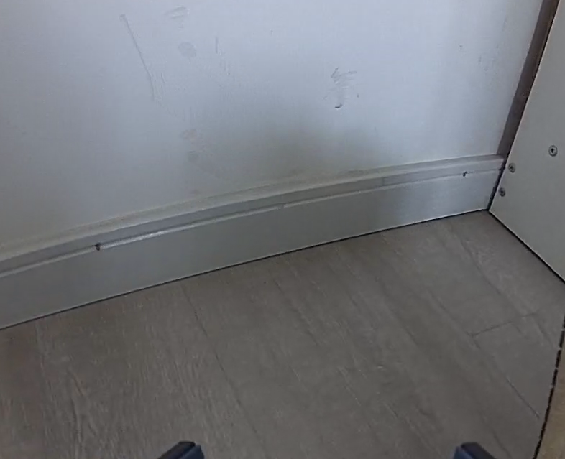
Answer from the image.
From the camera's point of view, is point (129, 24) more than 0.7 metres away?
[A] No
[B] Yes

[A]

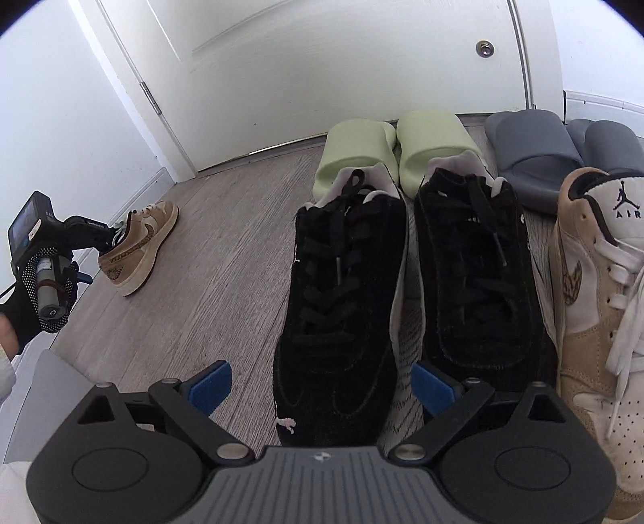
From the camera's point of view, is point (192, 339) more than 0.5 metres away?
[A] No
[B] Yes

[A]

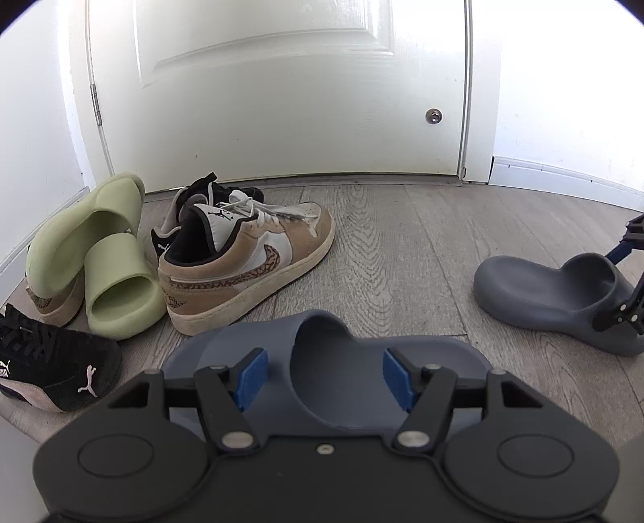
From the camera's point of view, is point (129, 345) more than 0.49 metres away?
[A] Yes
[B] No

[B]

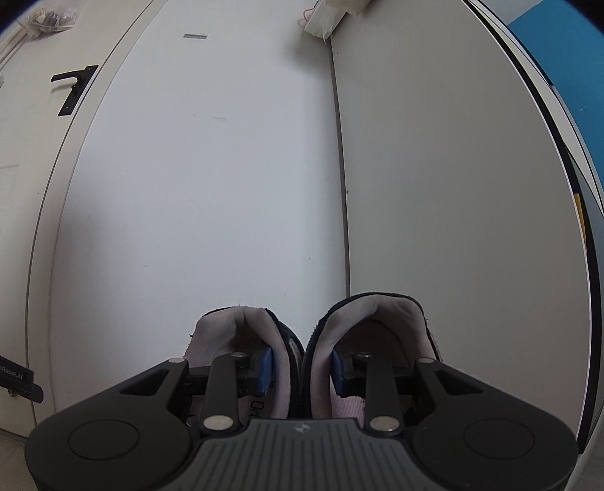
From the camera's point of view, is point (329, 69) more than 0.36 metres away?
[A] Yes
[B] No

[A]

